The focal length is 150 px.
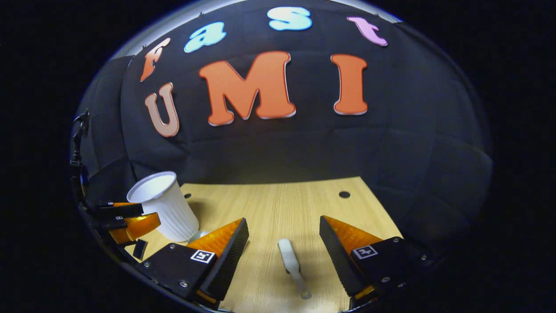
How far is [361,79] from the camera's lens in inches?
11.51

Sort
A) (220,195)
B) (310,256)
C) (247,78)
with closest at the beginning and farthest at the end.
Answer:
1. (310,256)
2. (247,78)
3. (220,195)

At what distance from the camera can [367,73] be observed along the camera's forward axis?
0.279 meters

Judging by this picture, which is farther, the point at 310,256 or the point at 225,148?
the point at 225,148

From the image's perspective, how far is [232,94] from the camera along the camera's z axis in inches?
12.83

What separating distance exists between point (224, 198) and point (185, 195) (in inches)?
6.71

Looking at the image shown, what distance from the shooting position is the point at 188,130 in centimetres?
37.9

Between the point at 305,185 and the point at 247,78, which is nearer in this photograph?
the point at 247,78

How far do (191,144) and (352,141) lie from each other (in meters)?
0.509

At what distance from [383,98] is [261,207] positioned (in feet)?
1.694

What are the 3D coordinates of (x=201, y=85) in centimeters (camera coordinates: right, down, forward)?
(-21.1, -22.2, 30.7)

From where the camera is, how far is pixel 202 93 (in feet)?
1.048

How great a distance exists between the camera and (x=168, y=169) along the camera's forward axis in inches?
17.65

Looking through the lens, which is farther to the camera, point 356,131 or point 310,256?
point 356,131

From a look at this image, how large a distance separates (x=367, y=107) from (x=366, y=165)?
0.229 meters

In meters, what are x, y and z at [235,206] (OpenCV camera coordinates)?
(-0.121, 0.160, 0.375)

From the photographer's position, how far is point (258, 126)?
377 millimetres

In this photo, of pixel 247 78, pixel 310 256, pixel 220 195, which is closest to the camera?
pixel 310 256

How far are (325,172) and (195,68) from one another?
546 millimetres

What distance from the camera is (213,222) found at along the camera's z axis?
0.313m

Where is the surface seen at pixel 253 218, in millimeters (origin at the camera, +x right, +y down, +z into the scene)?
(-61, 177, 326)

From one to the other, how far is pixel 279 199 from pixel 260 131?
0.729ft

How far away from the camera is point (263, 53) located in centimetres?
26.5
